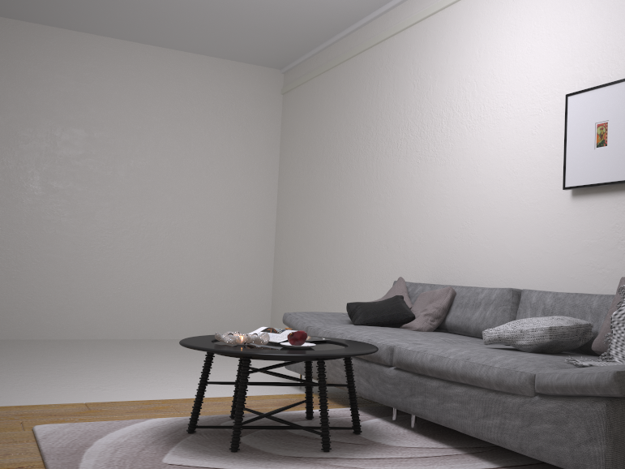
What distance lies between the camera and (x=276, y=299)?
331 inches

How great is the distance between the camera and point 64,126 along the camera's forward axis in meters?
7.68

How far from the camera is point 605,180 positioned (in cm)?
387

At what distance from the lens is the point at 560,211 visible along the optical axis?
14.0 ft

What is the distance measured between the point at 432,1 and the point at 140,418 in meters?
3.92

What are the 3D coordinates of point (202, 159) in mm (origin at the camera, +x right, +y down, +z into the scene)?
(-1243, -851, 8262)

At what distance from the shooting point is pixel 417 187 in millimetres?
5781

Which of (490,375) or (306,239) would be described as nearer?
(490,375)

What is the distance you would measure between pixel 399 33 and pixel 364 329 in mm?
2990

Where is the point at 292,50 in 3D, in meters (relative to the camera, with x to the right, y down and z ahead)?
(-0.22, -2.01, 7.90)

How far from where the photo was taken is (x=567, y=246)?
165 inches

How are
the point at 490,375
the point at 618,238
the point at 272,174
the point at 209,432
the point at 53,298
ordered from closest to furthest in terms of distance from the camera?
the point at 490,375 < the point at 209,432 < the point at 618,238 < the point at 53,298 < the point at 272,174

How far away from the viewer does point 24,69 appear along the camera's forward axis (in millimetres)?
7543

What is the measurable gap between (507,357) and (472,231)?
81.7 inches

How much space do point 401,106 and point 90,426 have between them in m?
3.74

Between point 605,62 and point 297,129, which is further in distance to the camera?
point 297,129

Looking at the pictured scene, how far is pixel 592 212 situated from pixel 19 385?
146 inches

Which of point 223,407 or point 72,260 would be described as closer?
point 223,407

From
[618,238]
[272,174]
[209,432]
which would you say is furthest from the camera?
[272,174]

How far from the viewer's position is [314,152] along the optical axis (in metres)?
7.70

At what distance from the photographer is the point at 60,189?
7.65m

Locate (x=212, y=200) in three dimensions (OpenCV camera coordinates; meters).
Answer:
(-1.13, -0.38, 8.30)

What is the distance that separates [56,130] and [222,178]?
1.81 m
